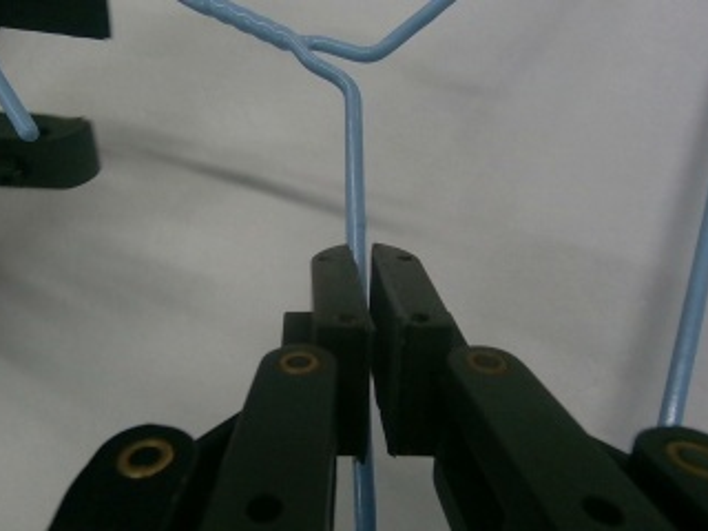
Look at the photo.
Operator: Camera distance of the surface at column 198, row 257?
Robot: 18.6 centimeters
Operator: what's the real distance the surface at column 450, row 94 to the surface at column 255, row 80
Robot: 8.6 centimeters
Operator: The surface at column 255, row 80 — depth?
Robot: 20.9 centimeters
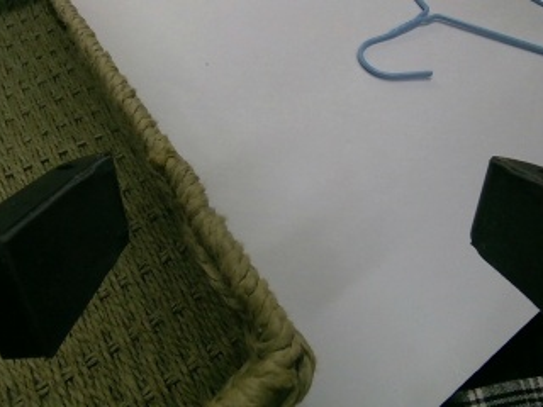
Operator: Camera distance of the surface at column 231, row 133?
Robot: 24.9 centimeters
Operator: what's the real distance the surface at column 204, row 55 to the surface at column 382, row 268
Robot: 21.0 centimeters
Operator: The surface at column 204, row 55 — depth?
Robot: 29.0 centimeters
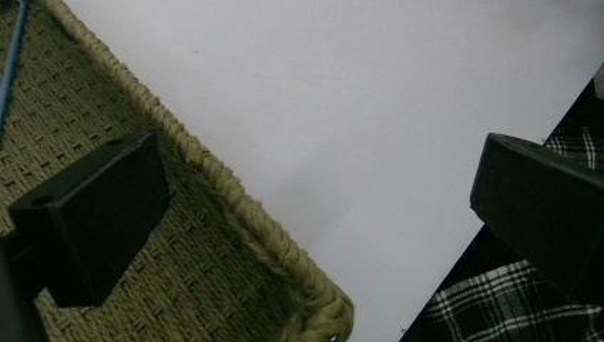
Operator: Camera distance of the surface at column 503, row 103?
Robot: 27.3 centimeters
Operator: what's the real distance the surface at column 335, row 297 to the surface at column 349, row 245
Robot: 13.2 centimeters
Operator: The surface at column 335, row 297 — depth?
Robot: 7.2 centimeters
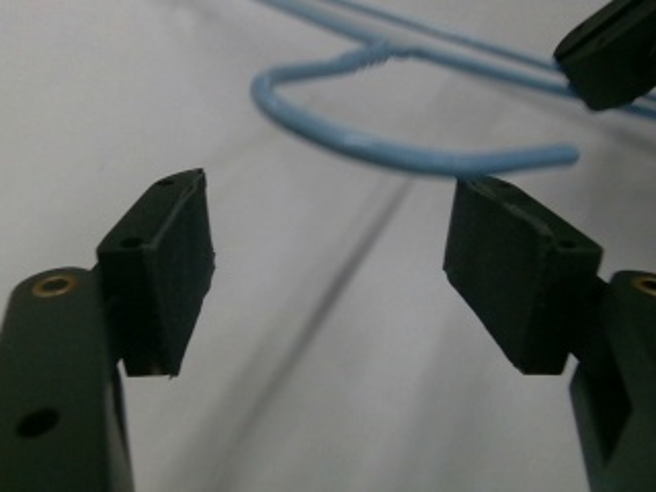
Operator: Camera distance of the surface at column 216, row 97?
Robot: 20.7 centimeters
Operator: what's the real distance the surface at column 70, row 357 to the surface at column 519, row 411
Robot: 13.5 centimeters
Operator: The surface at column 253, row 107 — depth?
Robot: 20.6 centimeters
